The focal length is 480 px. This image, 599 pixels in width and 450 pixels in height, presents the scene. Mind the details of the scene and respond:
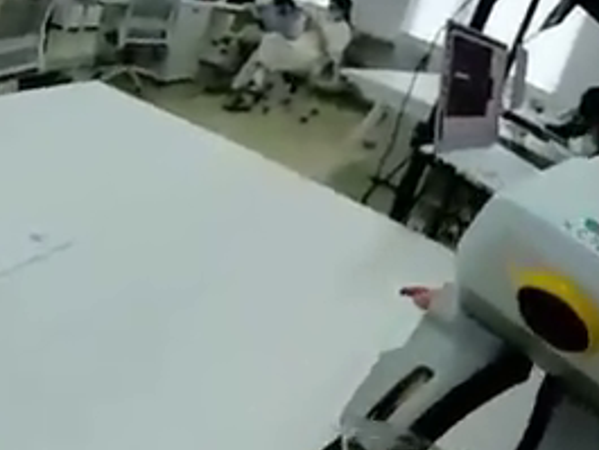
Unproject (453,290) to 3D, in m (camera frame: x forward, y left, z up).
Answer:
(0.158, -0.053, -0.022)

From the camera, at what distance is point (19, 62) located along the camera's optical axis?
7.927 feet

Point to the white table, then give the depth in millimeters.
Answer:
[100,344], 408 millimeters

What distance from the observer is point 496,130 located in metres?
1.02

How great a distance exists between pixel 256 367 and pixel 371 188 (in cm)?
256.1

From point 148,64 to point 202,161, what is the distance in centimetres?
349.9

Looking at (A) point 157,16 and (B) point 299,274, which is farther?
(A) point 157,16

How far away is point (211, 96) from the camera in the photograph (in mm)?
3940

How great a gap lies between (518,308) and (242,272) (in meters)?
0.47

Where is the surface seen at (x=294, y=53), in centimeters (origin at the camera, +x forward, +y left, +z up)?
(369.7, 7.1, 138.2)

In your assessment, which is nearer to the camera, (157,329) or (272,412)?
(272,412)

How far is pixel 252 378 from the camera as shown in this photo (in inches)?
16.51

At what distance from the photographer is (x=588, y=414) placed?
119mm

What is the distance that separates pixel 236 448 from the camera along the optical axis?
0.35 metres

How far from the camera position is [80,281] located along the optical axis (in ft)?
1.56

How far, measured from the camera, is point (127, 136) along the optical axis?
84.7 cm

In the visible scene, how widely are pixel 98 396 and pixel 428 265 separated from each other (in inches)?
19.52
